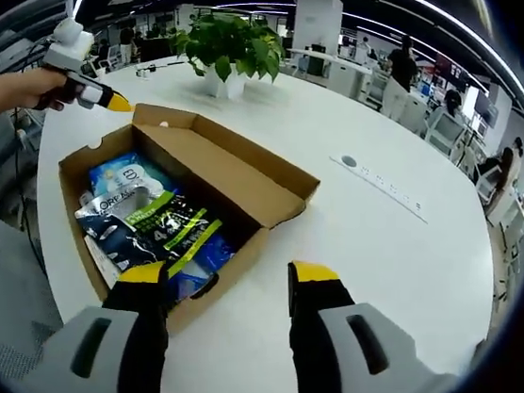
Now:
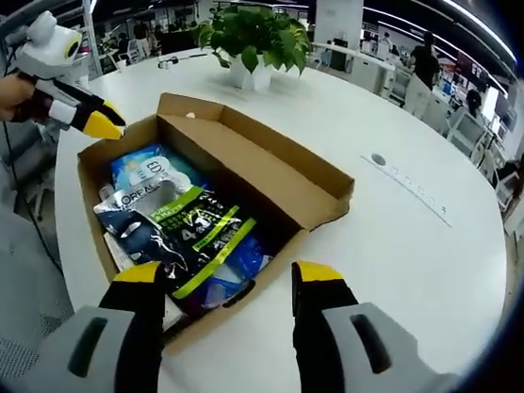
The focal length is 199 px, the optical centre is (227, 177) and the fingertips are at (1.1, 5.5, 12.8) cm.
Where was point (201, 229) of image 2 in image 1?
[172, 230]
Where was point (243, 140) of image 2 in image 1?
[214, 147]
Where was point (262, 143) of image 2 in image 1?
[232, 150]
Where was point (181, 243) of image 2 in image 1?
[153, 243]
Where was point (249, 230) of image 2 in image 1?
[215, 230]
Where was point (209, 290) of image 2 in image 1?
[180, 285]
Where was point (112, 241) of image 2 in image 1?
[92, 243]
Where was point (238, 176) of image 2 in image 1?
[205, 182]
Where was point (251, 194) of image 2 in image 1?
[216, 198]
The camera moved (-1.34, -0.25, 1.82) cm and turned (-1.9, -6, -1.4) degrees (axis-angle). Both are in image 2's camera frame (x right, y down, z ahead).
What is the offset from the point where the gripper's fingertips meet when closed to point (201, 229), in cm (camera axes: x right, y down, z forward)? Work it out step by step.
Match in image 1: (172, 230)
Lens distortion: small
Corrected for the turn = (172, 230) rotated by (1.9, 6, 1.4) degrees = (193, 221)
Parallax in x = 193 - 201 = -8 px, too small to triangulate
Estimated depth ≈ 18.9 cm
Right of the camera ≈ -2.5 cm
Down from the camera ≈ 5.1 cm
From the fingertips = (right, down, depth) - fingertips = (-2.5, 5.1, 18.9) - (1.1, 5.5, 12.8) = (-3.6, -0.4, 6.1) cm
Is that point where the fingertips would close? no
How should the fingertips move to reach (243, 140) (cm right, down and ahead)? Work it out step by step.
Match in image 1: (214, 147)
Lens distortion: small
Corrected for the turn = (214, 147) rotated by (1.9, 6, 1.4) degrees = (236, 140)
Parallax in x = 236 - 243 = -7 px, too small to triangulate
Estimated depth ≈ 34.5 cm
Right of the camera = (x - centre x) * depth / focal length = (243 - 227) * 34.5 / 199 = 2.8 cm
Down from the camera = (y - centre y) * depth / focal length = (140 - 177) * 34.5 / 199 = -6.4 cm
From the fingertips = (right, down, depth) - fingertips = (2.8, -6.4, 34.5) - (1.1, 5.5, 12.8) = (1.7, -11.9, 21.7) cm
Is that point where the fingertips would close? no
